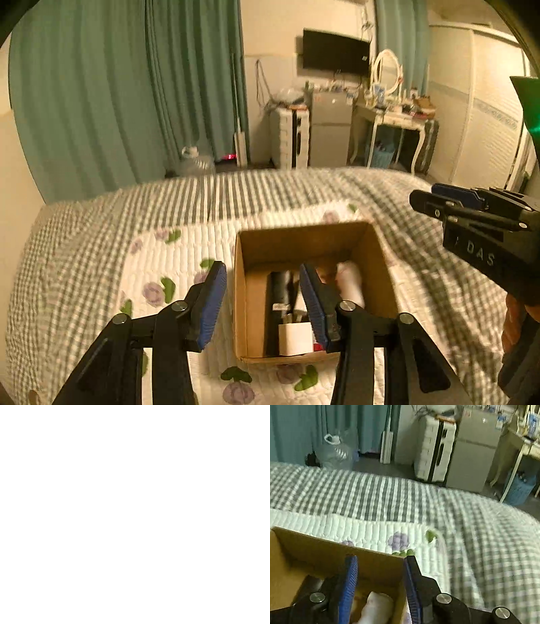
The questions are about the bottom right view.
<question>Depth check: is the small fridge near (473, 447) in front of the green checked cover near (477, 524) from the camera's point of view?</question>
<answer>No.</answer>
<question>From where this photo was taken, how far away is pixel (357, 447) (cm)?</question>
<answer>195.2 cm.</answer>
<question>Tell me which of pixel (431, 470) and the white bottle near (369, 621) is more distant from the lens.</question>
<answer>Pixel (431, 470).</answer>
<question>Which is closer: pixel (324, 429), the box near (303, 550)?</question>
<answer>The box near (303, 550).</answer>
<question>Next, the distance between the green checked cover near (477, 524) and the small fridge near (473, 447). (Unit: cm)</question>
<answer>142.0 cm.</answer>
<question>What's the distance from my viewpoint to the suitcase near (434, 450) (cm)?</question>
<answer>165.3 cm.</answer>
